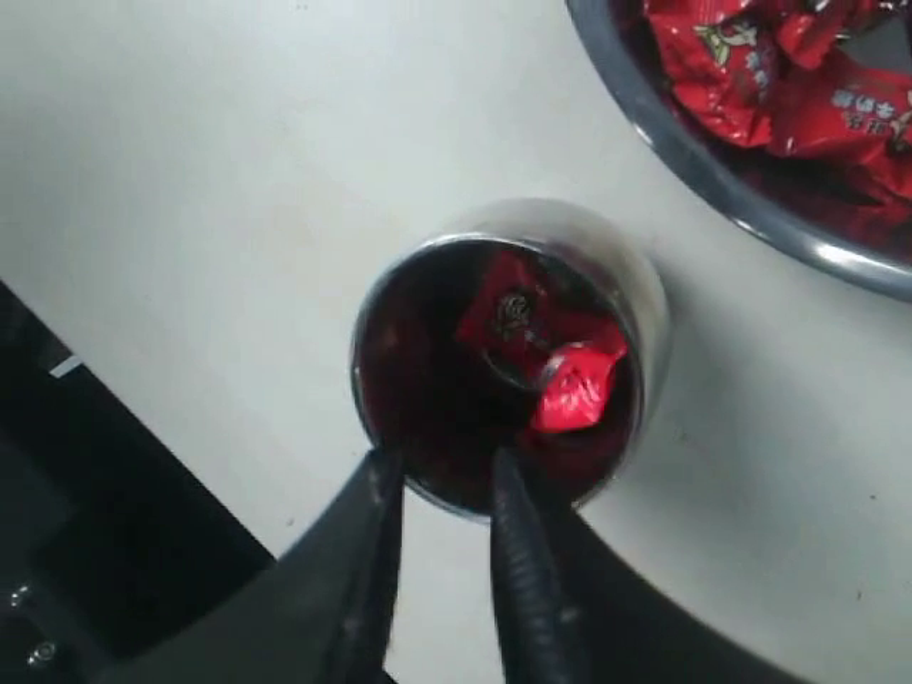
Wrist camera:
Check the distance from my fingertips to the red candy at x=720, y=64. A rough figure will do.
Approx. 0.12 m
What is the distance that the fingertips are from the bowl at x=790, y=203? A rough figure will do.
Approx. 0.11 m
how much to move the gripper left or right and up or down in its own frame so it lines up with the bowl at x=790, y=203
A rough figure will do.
Right: 0.08 m, up: 0.04 m
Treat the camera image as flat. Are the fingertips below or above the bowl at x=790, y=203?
Below
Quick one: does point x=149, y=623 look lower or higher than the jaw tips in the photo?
Lower
